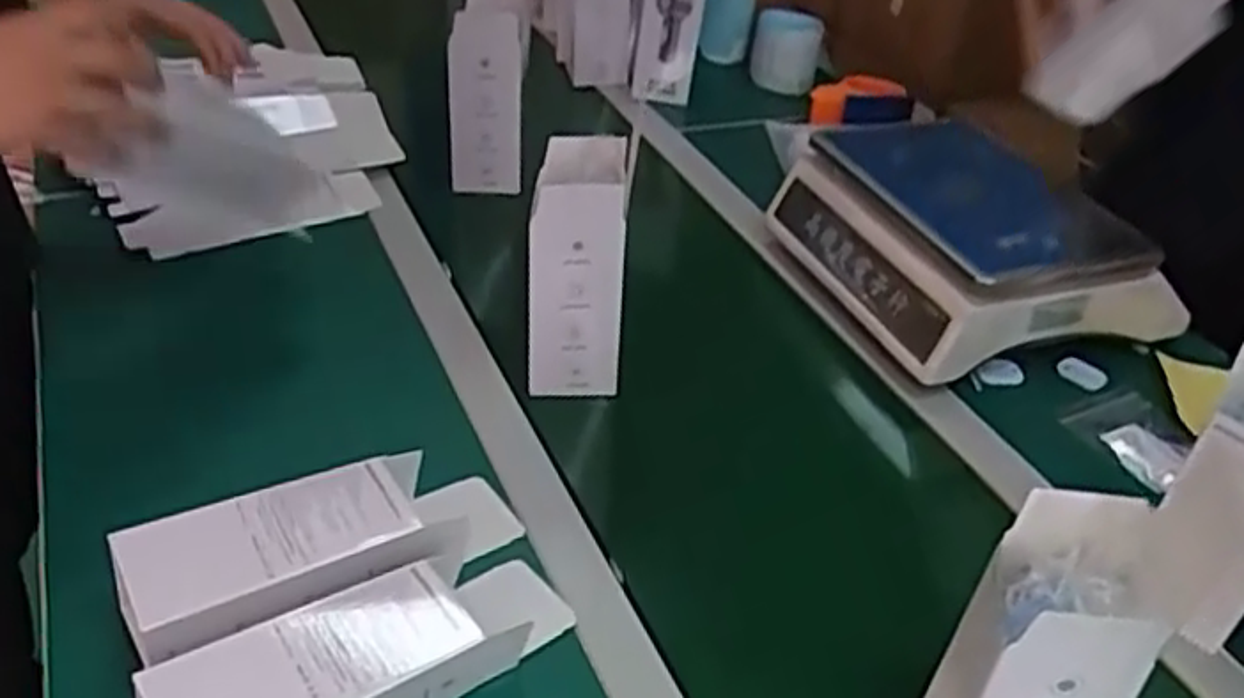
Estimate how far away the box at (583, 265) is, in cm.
83.6
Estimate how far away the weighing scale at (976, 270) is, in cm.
99.1
